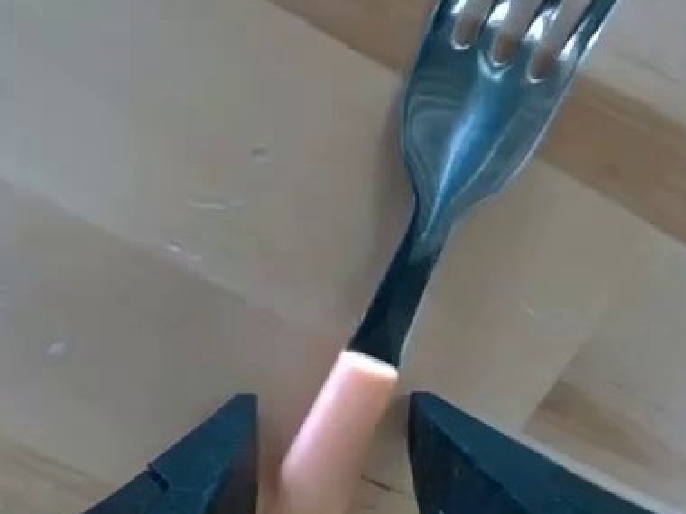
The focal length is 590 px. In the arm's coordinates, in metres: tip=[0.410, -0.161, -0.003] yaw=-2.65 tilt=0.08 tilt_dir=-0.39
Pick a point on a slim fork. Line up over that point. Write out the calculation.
Slim fork: at (421, 262)
Where the gripper would land: (340, 418)
Gap right in the picture ≈ 0.013 m
Gap up in the picture ≈ 0.029 m
Picture right, in the arm's axes = (cos(yaw), sin(yaw)) = (cos(-2.65), sin(-2.65)) = (-0.882, -0.472)
Picture up, in the arm's axes = (-sin(yaw), cos(yaw)) = (0.472, -0.882)
Move = gap right × picture right + gap up × picture up = 0.013 × (-0.882, -0.472) + 0.029 × (0.472, -0.882) = (0.002, -0.032) m
Goal = tip + move = (0.410, -0.161) + (0.002, -0.032) = (0.412, -0.193) m
Distance to move = √(0.002² + (-0.032)²) = 0.032 m
Lined up already (within 0.02 m)? 0.032 ≥ 0.02, so no
